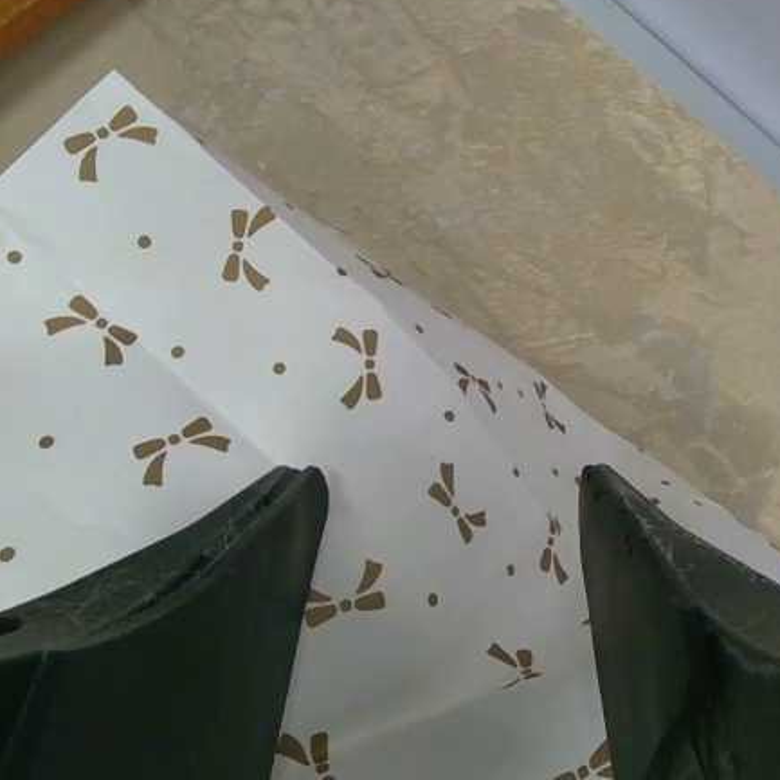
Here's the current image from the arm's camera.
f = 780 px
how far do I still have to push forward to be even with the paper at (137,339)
21 millimetres

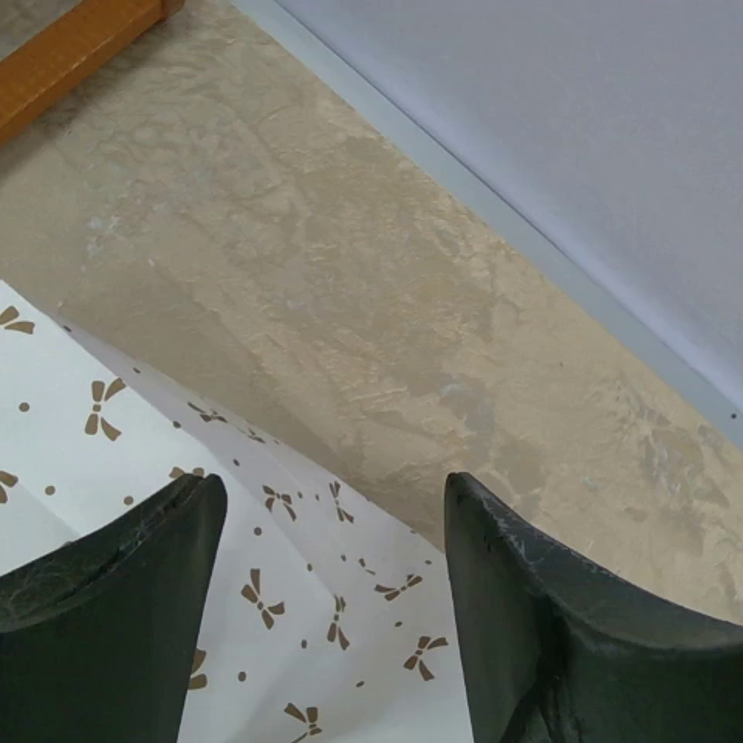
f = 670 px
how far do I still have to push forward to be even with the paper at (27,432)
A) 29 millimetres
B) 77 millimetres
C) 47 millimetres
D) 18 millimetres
A

